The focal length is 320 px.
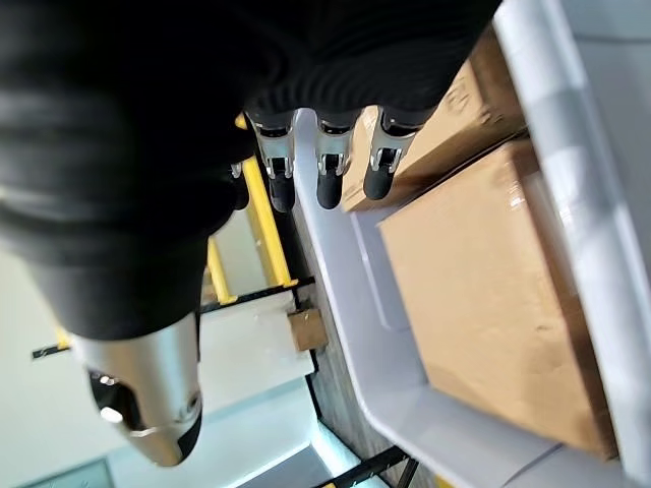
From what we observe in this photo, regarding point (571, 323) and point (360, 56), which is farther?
point (571, 323)

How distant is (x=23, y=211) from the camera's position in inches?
1.93

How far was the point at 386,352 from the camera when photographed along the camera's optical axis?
1.840ft

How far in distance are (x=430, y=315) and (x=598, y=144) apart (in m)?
0.320

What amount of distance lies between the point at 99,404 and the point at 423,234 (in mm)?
413

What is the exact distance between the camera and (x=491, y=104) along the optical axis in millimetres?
262

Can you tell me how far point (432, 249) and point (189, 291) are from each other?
1.300 feet

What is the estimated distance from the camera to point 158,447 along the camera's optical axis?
0.248 feet

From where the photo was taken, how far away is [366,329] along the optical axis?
555mm

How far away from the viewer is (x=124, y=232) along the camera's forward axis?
52mm

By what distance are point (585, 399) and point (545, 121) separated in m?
0.240

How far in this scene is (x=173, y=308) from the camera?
0.206ft

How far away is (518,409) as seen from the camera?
1.147 ft

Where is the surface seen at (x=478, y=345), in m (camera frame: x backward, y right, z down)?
(-0.385, 0.202, 0.103)

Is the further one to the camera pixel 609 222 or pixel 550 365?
pixel 550 365

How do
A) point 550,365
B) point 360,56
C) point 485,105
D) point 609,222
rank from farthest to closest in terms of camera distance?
point 550,365 > point 485,105 > point 609,222 > point 360,56

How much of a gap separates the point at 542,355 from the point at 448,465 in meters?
0.175

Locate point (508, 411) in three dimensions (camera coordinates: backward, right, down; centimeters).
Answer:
(-36.7, 22.6, 17.3)

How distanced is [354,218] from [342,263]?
0.081 meters

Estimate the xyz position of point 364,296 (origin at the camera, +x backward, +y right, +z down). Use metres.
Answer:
(-0.555, 0.095, 0.064)

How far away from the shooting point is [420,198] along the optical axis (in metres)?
0.408

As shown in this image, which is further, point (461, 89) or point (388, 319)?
point (388, 319)

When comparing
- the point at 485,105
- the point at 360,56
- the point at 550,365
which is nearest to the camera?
the point at 360,56
